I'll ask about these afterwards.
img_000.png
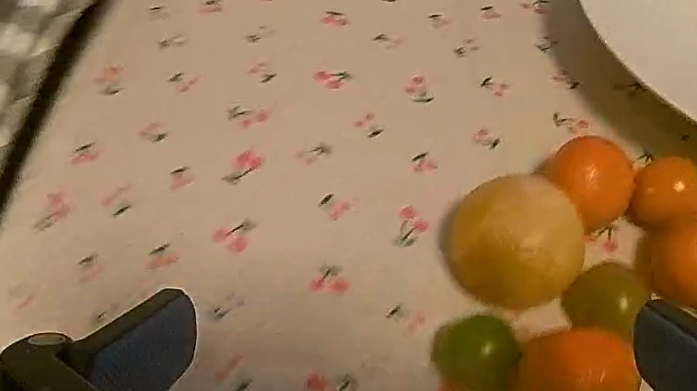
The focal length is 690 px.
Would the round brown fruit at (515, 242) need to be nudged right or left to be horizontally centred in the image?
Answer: left
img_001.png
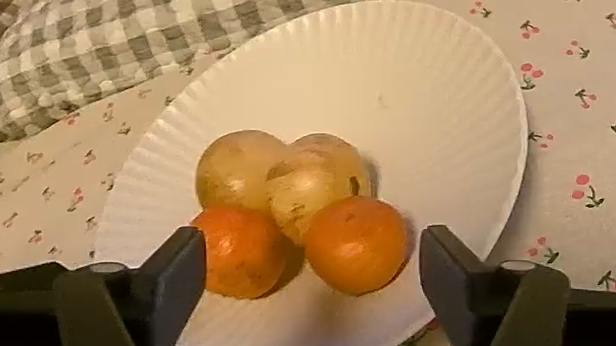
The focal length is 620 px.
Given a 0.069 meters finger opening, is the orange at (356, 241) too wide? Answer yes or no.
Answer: no
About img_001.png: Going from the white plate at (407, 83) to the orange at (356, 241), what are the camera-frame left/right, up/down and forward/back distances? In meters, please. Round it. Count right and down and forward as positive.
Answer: -0.03, 0.06, -0.08
